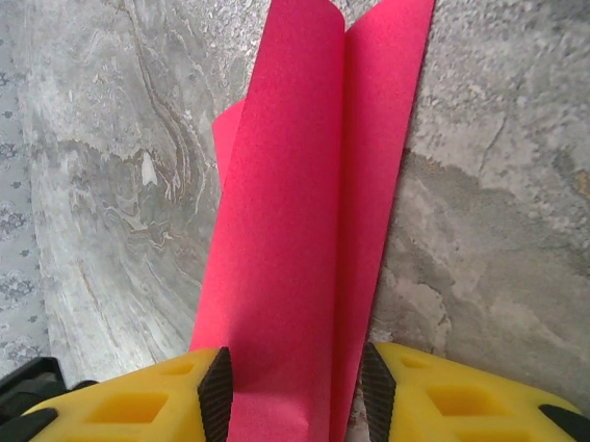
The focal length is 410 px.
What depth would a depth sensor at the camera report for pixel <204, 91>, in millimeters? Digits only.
154
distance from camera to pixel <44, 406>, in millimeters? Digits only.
66
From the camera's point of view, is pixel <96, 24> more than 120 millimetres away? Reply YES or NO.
YES
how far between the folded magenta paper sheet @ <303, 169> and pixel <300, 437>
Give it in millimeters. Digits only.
65
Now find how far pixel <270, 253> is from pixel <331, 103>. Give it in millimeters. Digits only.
36
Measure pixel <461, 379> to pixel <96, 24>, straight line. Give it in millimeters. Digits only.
283
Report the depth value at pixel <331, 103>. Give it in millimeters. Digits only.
90
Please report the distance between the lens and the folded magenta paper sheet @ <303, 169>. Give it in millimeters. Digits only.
89
